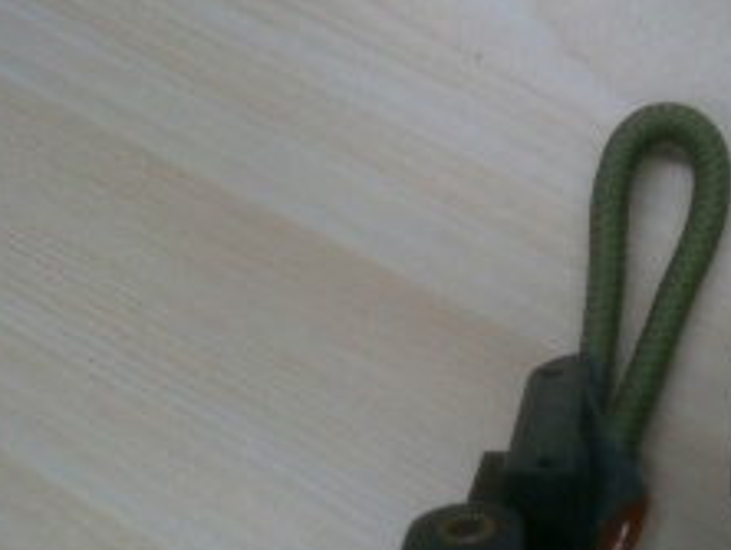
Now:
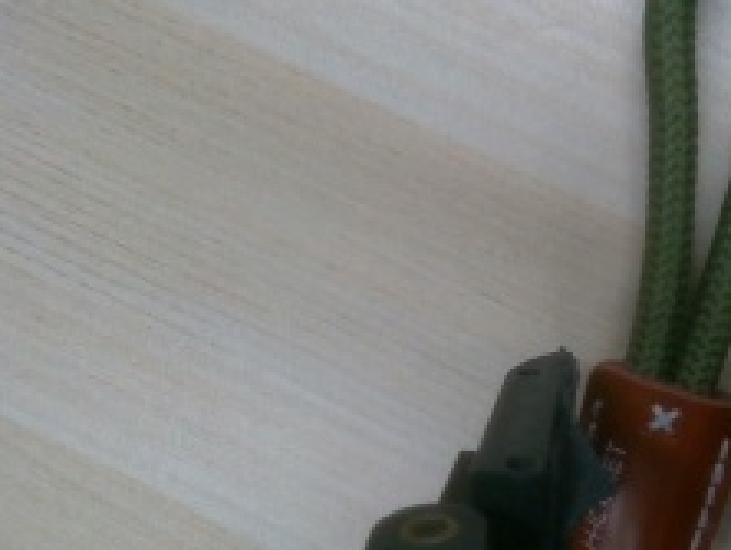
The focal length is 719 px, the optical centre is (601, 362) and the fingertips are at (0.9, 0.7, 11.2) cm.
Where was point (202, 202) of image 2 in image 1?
[233, 327]
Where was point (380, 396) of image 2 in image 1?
[357, 484]
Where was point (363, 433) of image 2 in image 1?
[342, 513]
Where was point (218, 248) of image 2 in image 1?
[243, 363]
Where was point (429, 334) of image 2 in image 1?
[398, 435]
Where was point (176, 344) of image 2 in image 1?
[204, 437]
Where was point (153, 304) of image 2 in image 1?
[190, 405]
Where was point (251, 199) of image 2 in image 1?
[270, 326]
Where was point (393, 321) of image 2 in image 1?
[370, 423]
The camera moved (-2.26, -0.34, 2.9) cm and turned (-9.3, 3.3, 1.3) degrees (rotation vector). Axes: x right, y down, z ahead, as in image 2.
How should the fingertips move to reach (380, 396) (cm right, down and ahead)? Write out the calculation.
Same point in image 1: (357, 484)
Lens distortion: small
With the camera's turn undone = (357, 484) rotated by (9.3, -3.3, -1.3) degrees = (315, 373)
Shift in x = 315 - 380 = -65 px
Pixels from centre = 315 - 601 = -286 px
Depth = (focal length * move right - pixels from centre * move ahead) / shift = (719 * (-2.26) - (-286) * 2.9) / (-65) = (-1624.94 - (-829.4)) / (-65) = -795.54 / (-65) = 12.2 cm
Right of the camera = (x - centre x) * depth / focal length = (380 - 601) * 12.2 / 719 = -3.7 cm
Down from the camera = (y - centre y) * depth / focal length = (396 - 362) * 12.2 / 719 = 0.6 cm
From the fingertips = (right, down, depth) - fingertips = (-3.7, 0.6, 12.2) - (0.9, 0.7, 11.2) = (-4.6, -0.1, 1.0) cm
If I closed now, would that point be between the fingertips? maybe
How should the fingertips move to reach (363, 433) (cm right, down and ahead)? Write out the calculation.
Same point in image 1: (342, 513)
Lens distortion: small
With the camera's turn undone = (342, 513) rotated by (9.3, -3.3, -1.3) degrees = (302, 402)
Shift in x = 302 - 363 = -61 px
Pixels from centre = 302 - 601 = -299 px
Depth = (focal length * move right - pixels from centre * move ahead) / shift = (719 * (-2.26) - (-299) * 2.9) / (-61) = (-1624.94 - (-867.1)) / (-61) = -757.84 / (-61) = 12.4 cm
Right of the camera = (x - centre x) * depth / focal length = (363 - 601) * 12.4 / 719 = -4.1 cm
Down from the camera = (y - centre y) * depth / focal length = (433 - 362) * 12.4 / 719 = 1.2 cm
From the fingertips = (right, down, depth) - fingertips = (-4.1, 1.2, 12.4) - (0.9, 0.7, 11.2) = (-5.0, 0.5, 1.2) cm
If I closed now, would that point be between the fingertips? maybe
